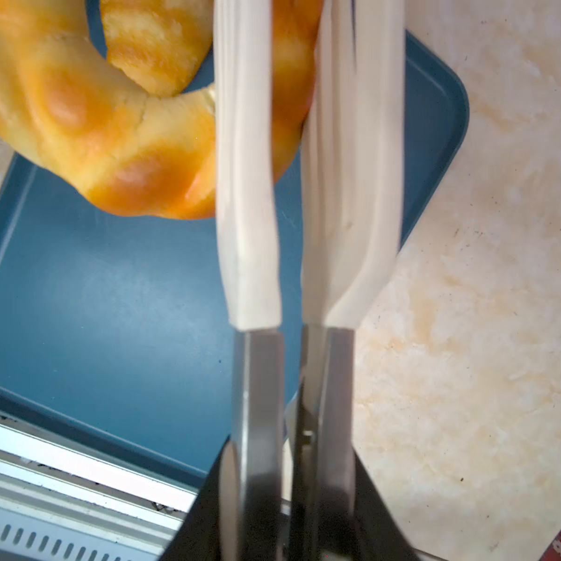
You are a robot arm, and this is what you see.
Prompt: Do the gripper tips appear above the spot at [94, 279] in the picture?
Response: No.

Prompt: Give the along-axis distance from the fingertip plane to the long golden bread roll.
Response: About 36 mm, forward only.

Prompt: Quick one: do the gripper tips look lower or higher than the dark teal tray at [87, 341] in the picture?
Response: In the picture, the gripper tips appear lower than the dark teal tray at [87, 341].

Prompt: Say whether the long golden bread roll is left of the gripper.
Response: yes

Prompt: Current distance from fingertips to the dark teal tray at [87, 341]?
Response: The gap is 217 mm.

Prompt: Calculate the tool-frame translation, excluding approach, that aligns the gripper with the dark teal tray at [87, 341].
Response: Go 152 mm left and 69 mm down.

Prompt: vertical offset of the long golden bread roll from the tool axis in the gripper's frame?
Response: You need 79 mm up.

